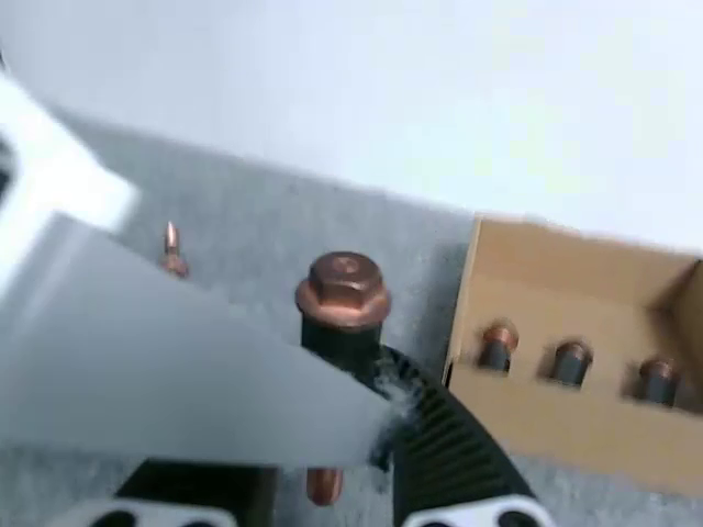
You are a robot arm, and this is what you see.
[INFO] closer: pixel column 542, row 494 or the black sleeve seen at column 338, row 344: black sleeve seen at column 338, row 344
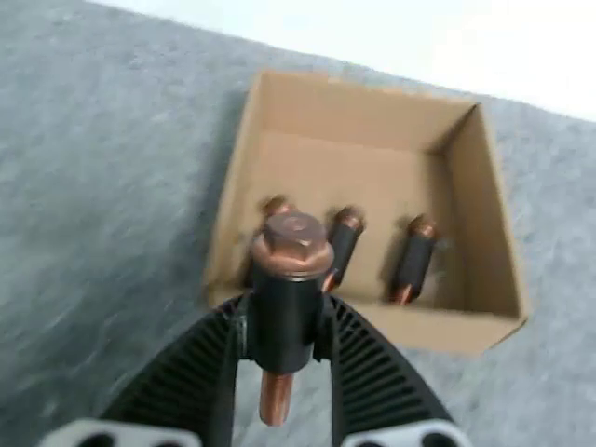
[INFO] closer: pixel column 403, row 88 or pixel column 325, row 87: pixel column 325, row 87
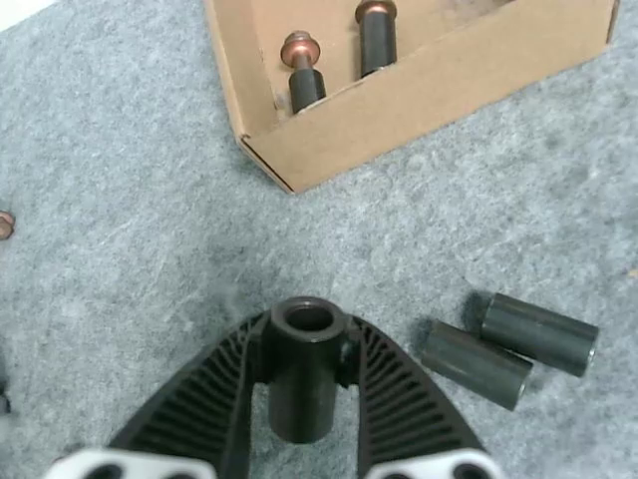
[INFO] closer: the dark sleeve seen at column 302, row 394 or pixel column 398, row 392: pixel column 398, row 392
